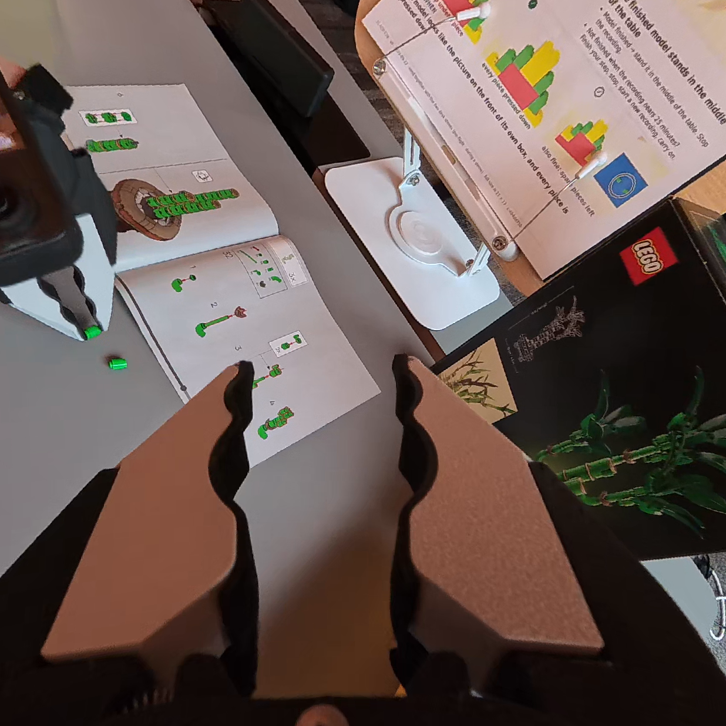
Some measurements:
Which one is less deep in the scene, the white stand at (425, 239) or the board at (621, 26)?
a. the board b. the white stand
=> a
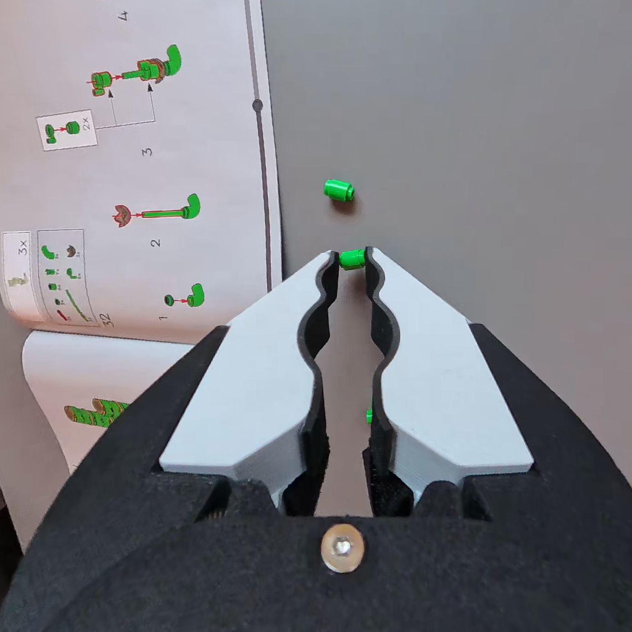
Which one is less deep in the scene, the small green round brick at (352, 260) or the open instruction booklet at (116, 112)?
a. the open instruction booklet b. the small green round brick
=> b
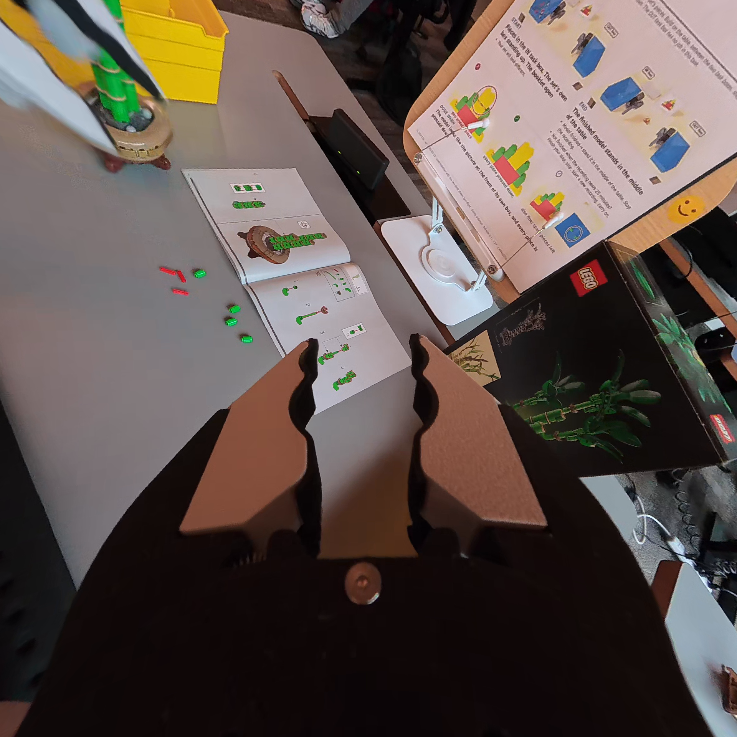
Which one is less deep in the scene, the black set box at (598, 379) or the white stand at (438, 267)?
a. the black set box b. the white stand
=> a
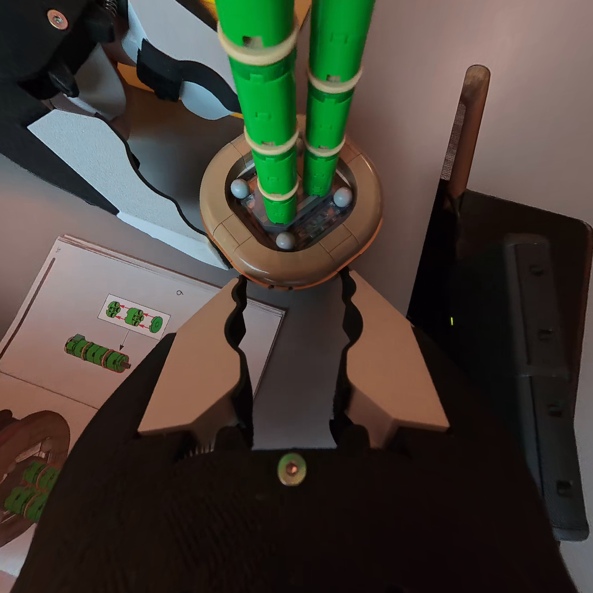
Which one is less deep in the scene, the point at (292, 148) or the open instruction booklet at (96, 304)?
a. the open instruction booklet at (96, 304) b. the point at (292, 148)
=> b
